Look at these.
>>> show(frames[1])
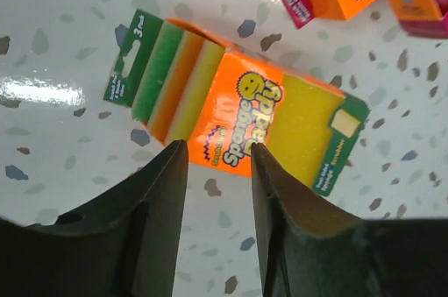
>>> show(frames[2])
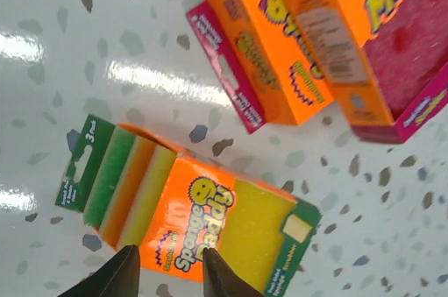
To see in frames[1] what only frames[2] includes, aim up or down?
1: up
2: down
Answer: 1
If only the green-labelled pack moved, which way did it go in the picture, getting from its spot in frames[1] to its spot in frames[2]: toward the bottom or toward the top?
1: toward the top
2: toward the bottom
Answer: 2
